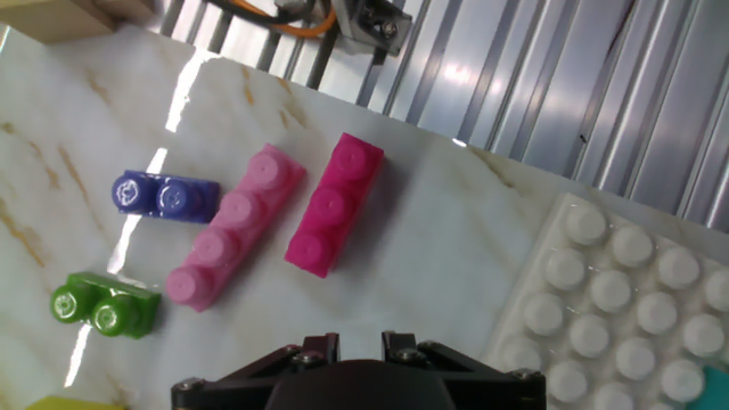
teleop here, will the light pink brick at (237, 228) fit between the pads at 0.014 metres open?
no
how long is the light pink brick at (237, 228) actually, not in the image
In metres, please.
approx. 0.121 metres
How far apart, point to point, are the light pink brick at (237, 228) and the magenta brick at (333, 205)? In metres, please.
approx. 0.077 metres
